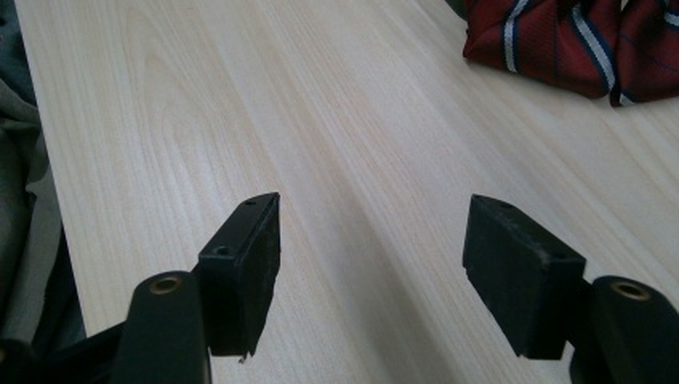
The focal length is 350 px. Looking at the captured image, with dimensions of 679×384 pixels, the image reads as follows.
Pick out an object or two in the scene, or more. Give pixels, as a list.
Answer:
- striped tie [562, 39]

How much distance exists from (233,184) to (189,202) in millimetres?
23

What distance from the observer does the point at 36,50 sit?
8.29 inches

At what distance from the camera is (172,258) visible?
0.527ft

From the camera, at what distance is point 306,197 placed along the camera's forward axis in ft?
0.535

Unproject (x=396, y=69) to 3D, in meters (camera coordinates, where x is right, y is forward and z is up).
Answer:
(0.029, 0.178, 0.063)

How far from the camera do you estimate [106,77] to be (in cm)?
19.8

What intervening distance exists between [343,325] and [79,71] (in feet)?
0.679

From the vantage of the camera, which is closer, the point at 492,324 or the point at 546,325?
the point at 546,325

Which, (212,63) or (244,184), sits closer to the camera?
(244,184)

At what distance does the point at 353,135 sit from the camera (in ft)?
0.558

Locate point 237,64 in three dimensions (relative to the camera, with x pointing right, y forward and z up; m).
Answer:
(-0.056, 0.191, 0.070)

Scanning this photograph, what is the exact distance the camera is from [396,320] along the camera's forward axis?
0.467 ft

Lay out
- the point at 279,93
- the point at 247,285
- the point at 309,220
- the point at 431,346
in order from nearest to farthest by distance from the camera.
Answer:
the point at 247,285, the point at 431,346, the point at 309,220, the point at 279,93

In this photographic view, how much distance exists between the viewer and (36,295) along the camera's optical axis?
230 mm

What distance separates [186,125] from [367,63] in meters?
0.100

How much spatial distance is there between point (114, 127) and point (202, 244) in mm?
87

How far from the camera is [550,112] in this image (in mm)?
163
